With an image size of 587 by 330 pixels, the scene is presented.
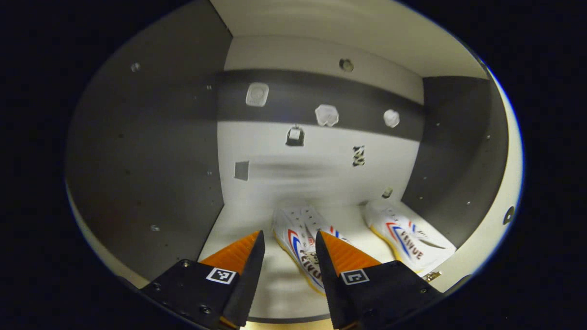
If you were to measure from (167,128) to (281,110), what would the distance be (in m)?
0.194

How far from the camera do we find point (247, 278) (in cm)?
6.7

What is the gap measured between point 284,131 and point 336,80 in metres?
0.154

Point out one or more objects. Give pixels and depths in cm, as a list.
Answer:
- cabinet (321, 155): 29.9 cm

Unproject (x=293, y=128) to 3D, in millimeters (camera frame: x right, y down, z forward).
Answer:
(-1, -75, 274)

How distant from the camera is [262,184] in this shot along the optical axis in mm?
305

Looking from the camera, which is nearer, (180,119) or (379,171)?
(180,119)

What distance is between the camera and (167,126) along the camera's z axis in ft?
0.354

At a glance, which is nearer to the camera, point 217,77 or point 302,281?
point 302,281

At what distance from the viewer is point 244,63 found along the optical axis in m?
0.216

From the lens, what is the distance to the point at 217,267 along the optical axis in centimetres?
6.8

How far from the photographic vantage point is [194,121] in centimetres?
16.2

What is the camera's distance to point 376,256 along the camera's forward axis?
0.609 feet

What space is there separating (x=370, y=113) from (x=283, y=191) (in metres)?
0.262

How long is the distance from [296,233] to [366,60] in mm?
402

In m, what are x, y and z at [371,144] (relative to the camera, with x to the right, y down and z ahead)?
(0.169, -0.050, 0.304)

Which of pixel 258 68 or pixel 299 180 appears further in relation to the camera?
pixel 299 180

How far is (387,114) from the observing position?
0.283 m
